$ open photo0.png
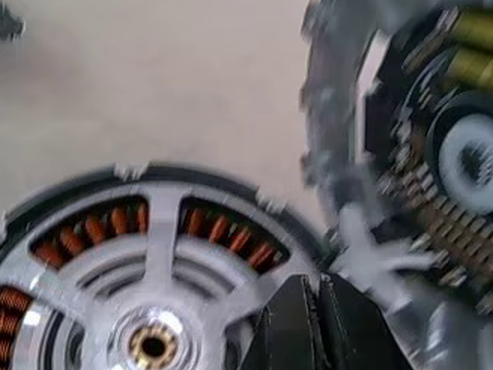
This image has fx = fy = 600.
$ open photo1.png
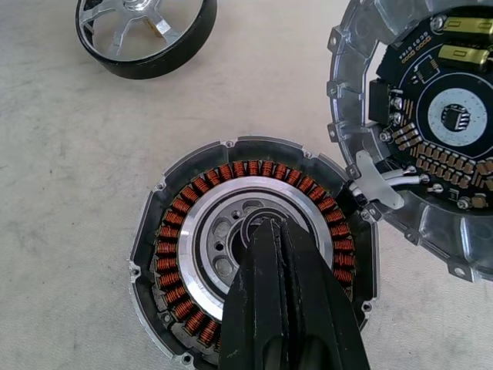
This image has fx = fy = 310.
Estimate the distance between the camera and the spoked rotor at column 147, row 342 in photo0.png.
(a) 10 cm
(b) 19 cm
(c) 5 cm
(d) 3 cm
a
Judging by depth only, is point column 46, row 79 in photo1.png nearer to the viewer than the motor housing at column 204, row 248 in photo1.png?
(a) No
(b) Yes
a
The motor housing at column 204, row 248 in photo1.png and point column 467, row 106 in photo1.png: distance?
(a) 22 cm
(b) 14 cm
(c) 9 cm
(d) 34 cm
c
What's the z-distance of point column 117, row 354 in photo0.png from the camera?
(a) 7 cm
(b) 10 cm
b
